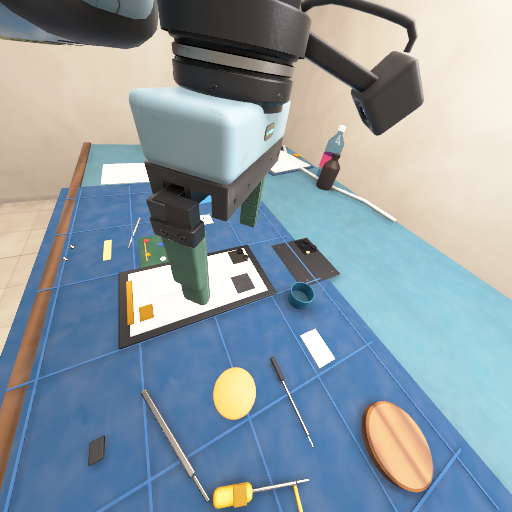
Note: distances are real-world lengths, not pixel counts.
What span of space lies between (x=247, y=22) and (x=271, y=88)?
23 mm

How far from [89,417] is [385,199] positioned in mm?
1812

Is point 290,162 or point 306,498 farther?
point 290,162

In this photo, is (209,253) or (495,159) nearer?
(209,253)

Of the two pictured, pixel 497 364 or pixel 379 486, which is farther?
pixel 497 364

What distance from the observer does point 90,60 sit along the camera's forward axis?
1366mm

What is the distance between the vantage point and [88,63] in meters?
1.371

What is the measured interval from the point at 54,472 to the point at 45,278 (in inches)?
16.52

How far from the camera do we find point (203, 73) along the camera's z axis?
0.080 m

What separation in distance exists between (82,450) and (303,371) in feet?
1.346

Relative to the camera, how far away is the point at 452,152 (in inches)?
41.00

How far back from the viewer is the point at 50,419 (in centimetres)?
31.8

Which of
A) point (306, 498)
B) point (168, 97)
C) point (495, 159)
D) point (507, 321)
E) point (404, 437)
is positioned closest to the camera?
point (168, 97)

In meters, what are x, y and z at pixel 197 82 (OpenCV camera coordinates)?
(-0.026, -0.078, 0.083)

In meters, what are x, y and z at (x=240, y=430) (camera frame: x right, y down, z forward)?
(-0.028, 0.321, 0.342)

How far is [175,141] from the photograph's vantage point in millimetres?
79

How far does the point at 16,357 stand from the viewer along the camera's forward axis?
0.368 metres

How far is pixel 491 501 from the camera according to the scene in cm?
32.4

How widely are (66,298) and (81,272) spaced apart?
0.082m

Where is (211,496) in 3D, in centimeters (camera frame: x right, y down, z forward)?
(-6.9, 37.1, 28.7)

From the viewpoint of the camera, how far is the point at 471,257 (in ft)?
3.501

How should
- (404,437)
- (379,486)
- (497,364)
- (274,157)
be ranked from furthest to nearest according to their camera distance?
(497,364) > (404,437) > (379,486) > (274,157)

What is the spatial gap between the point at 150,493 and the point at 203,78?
49.5cm
